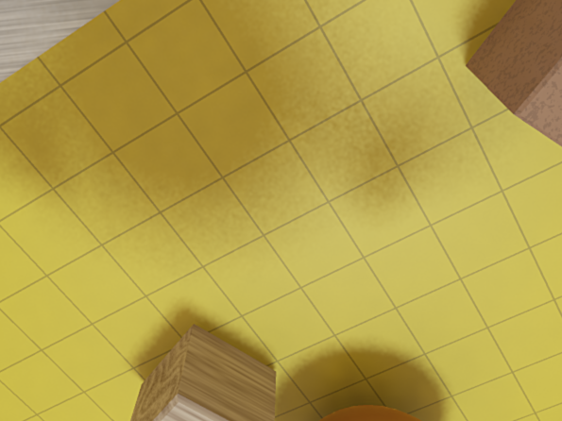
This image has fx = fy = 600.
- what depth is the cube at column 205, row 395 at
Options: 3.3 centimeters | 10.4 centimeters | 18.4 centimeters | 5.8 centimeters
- 18.4 centimeters
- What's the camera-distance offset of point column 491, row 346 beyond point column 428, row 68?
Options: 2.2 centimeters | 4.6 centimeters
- 4.6 centimeters
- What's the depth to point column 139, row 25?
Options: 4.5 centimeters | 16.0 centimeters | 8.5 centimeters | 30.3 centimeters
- 16.0 centimeters
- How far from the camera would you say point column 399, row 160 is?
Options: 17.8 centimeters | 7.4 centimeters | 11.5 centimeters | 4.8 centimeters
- 17.8 centimeters
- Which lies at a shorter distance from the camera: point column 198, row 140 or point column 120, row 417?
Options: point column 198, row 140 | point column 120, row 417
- point column 198, row 140
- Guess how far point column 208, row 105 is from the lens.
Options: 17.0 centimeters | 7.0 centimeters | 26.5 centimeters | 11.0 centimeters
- 17.0 centimeters
